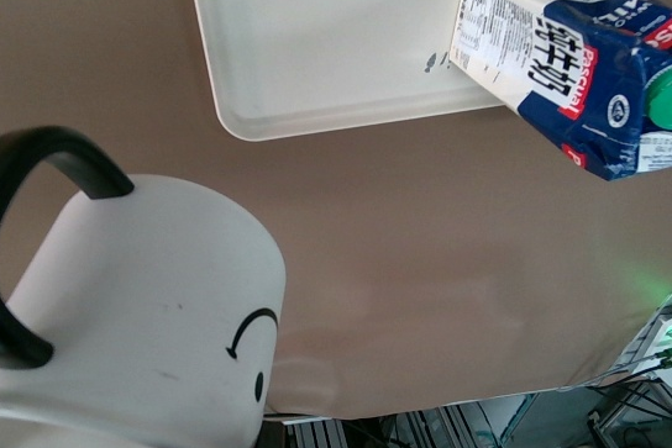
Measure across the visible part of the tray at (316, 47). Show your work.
Real size ≈ 20.9 cm
Opposite edges: (206, 56), (453, 21)
Size in the image = √((453 - 206)² + (56 - 21)²) = 249 px
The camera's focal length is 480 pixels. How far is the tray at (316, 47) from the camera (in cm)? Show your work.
Depth = focal length × real size / size in the image = 480 × 20.9 / 249 = 40.3 cm
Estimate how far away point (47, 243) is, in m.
0.13
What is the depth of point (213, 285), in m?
0.13
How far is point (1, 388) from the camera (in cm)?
10.0
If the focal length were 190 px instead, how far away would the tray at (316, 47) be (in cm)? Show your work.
Depth = focal length × real size / size in the image = 190 × 20.9 / 249 = 15.9 cm
